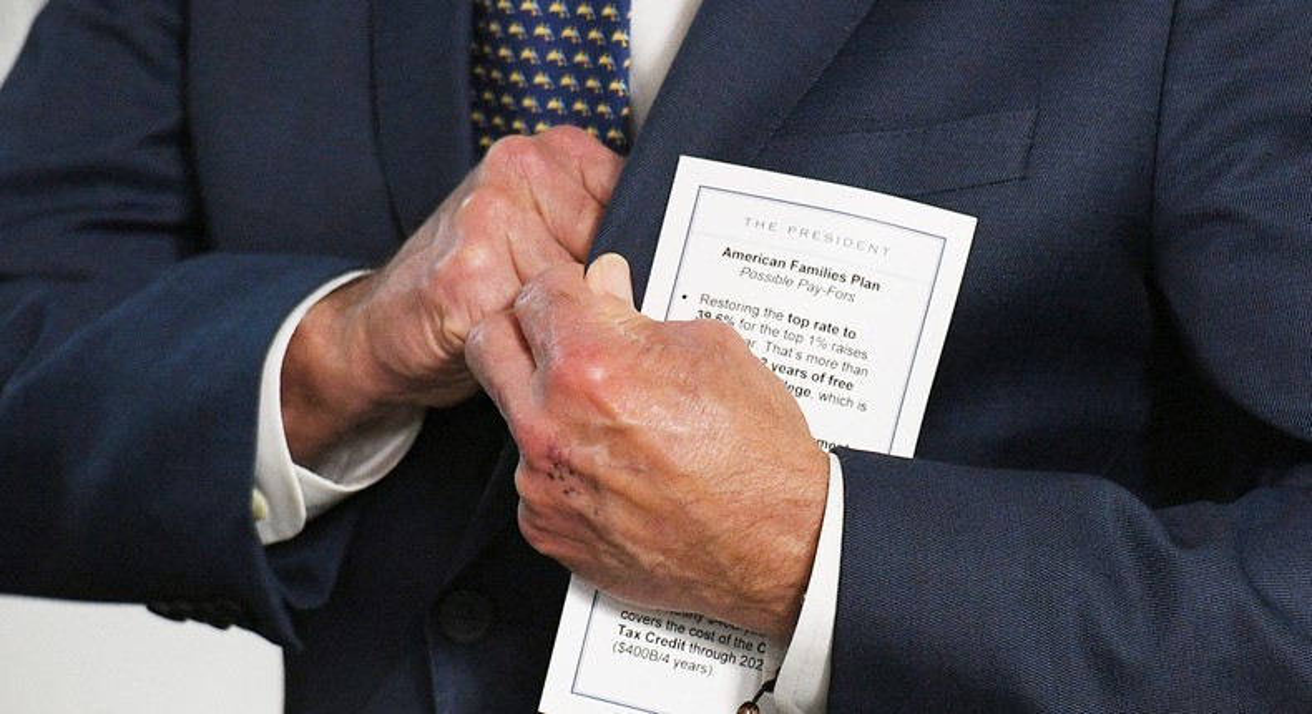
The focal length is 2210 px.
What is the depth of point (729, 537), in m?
0.724
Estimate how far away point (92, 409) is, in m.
0.850
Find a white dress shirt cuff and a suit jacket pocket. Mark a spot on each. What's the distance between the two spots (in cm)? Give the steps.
White dress shirt cuff: pixel (341, 462), depth: about 88.2 cm
Suit jacket pocket: pixel (909, 155), depth: about 78.1 cm
Difference across the image: about 24.3 cm
Depth difference = 88.2 - 78.1 = 10.1 cm
Straight-line distance = sqrt(difference across the image^2 + depth difference^2) = sqrt(24.3^2 + 10.1^2) = 26.3 cm
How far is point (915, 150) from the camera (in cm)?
78.1
